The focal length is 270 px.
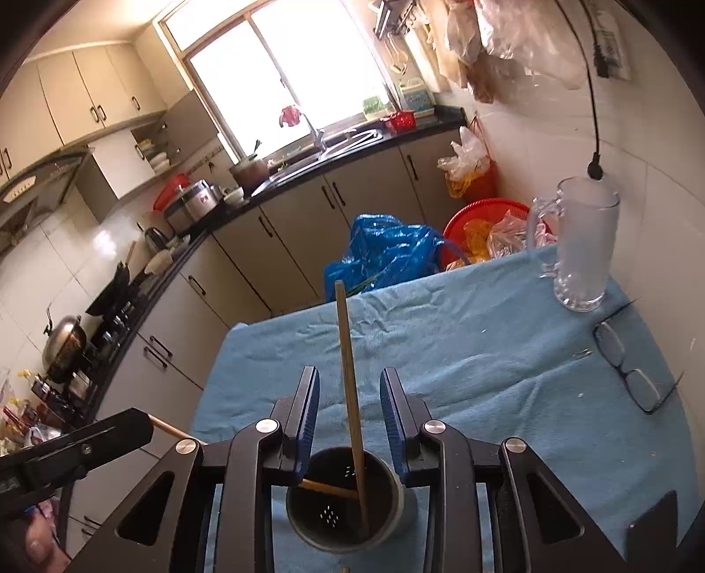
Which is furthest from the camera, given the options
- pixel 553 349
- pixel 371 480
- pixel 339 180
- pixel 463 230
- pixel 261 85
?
pixel 261 85

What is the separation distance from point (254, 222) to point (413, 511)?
1.40 meters

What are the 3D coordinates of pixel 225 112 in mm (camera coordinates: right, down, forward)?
(-841, -1324, 1377)

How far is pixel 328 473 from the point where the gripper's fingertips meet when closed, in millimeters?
104

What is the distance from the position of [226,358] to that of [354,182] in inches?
38.92

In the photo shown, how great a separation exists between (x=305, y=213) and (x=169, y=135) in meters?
1.31

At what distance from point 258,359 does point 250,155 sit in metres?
1.45

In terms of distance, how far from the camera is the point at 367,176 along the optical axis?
1133mm

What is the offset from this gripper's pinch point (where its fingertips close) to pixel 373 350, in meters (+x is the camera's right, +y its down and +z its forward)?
(0.034, 0.025, 0.228)

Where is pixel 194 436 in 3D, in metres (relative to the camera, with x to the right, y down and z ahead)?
(-0.255, 0.219, 0.361)

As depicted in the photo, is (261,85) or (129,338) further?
(261,85)

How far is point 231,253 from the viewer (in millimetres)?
1453

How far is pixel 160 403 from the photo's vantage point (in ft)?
2.69

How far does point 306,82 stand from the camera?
1.27m

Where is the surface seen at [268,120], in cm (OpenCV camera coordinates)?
(-53.1, -122.9, 144.5)

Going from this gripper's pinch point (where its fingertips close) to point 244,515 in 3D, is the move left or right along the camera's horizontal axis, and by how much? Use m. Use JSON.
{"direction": "left", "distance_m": 0.024}

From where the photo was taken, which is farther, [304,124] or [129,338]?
[304,124]

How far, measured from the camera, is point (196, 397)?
101.1cm

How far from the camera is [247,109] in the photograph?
1.38 m

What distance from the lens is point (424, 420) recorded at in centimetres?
8.2

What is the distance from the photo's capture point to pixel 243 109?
137.8cm

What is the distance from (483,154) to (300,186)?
818 mm

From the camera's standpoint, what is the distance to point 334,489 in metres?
0.17

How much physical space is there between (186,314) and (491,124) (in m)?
1.46

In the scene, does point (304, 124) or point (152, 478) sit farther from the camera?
point (304, 124)

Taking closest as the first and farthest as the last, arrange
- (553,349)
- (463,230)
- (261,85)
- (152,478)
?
(152,478) → (553,349) → (463,230) → (261,85)

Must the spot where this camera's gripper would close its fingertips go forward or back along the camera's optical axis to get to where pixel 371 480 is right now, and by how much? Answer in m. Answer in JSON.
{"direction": "forward", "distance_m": 0.035}
